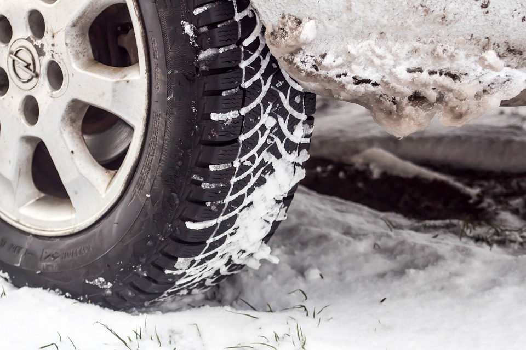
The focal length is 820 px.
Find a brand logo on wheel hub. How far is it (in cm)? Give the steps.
Position in the image: (24, 64)
Edge pixels: (21, 39), (27, 89)
Size in the image = √((27 − 21)² + (89 − 39)²) = 50 px
Real size ≈ 6.0 cm
Distance from the camera = focal length × real size / size in the image = 820 × 6.0 / 50 = 98.4 cm
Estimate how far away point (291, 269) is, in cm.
109.2
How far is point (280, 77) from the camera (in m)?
0.886
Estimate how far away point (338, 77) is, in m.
0.834
